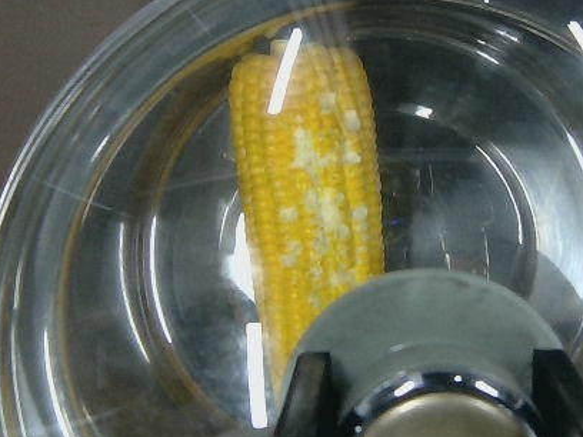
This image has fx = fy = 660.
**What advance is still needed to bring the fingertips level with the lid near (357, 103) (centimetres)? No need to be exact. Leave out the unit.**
8

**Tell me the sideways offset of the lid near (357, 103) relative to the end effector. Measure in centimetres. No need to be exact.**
2 left

